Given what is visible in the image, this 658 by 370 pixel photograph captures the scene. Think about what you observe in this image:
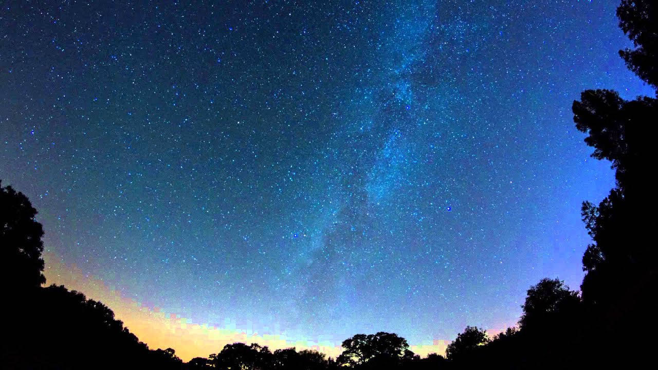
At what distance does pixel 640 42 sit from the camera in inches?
835

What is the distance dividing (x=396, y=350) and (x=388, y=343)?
251cm

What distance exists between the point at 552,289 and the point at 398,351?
129ft

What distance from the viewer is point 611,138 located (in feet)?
81.6

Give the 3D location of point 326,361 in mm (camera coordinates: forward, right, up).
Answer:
(77812, -745, -46412)

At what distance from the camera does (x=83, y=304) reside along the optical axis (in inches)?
1326

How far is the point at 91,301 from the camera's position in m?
38.3

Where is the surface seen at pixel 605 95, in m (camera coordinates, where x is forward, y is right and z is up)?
(25.56, 23.97, 7.72)

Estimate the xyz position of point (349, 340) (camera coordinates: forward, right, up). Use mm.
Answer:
(74750, 5142, -39508)

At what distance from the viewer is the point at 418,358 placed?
67.7 metres

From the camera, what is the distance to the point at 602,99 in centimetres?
2561

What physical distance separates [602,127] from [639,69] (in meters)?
5.44

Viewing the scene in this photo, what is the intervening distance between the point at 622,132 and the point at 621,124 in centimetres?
65

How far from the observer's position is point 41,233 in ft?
91.4

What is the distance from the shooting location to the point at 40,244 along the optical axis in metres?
27.7

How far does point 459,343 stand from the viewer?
204 feet

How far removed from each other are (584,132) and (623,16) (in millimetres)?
9258

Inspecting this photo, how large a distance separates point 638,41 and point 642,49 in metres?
0.64
